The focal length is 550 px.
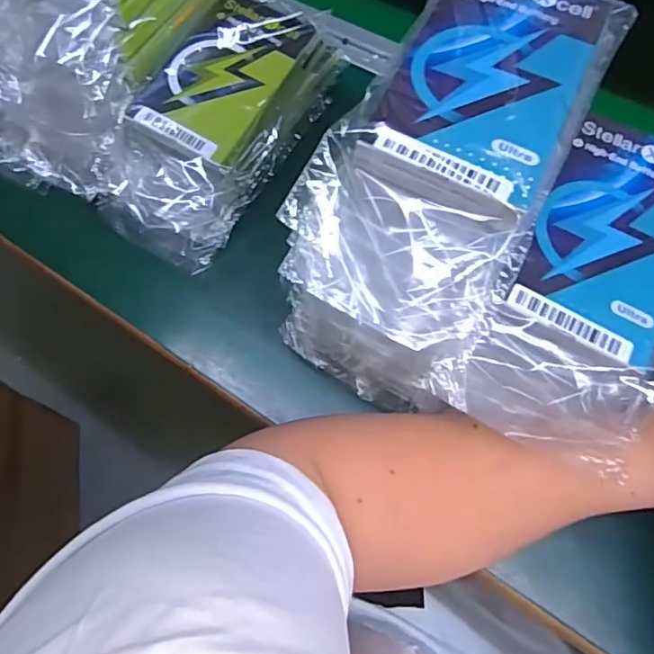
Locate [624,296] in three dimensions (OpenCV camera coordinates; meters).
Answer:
(0.144, -0.019, 0.289)

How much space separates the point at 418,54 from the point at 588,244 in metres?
0.130

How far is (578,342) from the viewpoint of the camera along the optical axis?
0.928 ft

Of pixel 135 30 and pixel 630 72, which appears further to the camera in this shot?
pixel 630 72

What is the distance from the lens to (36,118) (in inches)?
13.95

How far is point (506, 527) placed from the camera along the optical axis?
0.316 meters

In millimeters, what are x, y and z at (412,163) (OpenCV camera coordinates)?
(36, -73, 236)

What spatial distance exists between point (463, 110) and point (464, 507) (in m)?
0.201

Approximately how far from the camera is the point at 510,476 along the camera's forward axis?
12.31 inches

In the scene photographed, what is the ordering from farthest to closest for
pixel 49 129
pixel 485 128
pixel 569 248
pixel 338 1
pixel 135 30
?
pixel 338 1, pixel 49 129, pixel 135 30, pixel 569 248, pixel 485 128

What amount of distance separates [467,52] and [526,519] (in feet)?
0.781

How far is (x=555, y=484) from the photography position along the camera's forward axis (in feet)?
1.028

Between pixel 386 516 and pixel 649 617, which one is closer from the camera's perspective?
pixel 386 516

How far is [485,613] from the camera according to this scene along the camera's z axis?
0.483 metres

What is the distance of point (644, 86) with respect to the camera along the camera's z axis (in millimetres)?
669

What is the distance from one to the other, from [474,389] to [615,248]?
0.332 feet

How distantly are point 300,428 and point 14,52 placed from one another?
0.309 meters

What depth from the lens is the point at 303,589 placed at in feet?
0.675

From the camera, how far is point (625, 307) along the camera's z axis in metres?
0.287

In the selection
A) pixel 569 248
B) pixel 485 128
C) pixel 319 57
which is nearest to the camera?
pixel 485 128

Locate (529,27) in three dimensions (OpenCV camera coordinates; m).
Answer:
(0.096, -0.145, 0.258)

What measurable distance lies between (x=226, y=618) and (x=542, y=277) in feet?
0.701

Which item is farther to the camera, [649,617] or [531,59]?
[649,617]
